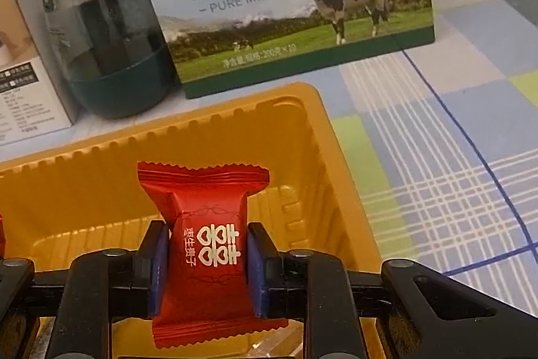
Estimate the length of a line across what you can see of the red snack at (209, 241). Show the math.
Physical size ≈ 5.4 cm
Edge pixels: (200, 169), (221, 337)
Size in the image = √((221 − 200)² + (337 − 169)²) = 169 px
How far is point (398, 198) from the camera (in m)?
0.286
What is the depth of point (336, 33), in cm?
43.2
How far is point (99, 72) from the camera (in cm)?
45.9
